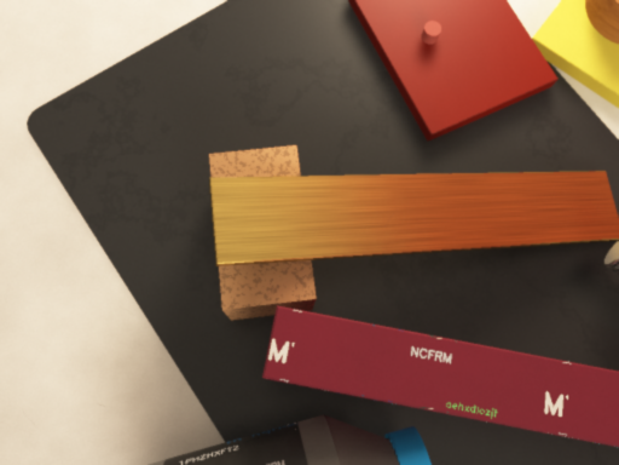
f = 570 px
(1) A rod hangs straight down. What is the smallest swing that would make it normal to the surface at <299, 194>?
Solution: 14°
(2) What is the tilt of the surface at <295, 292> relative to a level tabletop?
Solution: 0°
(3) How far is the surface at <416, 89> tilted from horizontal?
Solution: 0°
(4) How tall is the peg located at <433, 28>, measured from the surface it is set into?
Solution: 9 mm
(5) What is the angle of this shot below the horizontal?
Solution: 75°
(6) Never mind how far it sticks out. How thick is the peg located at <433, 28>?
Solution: 10 mm
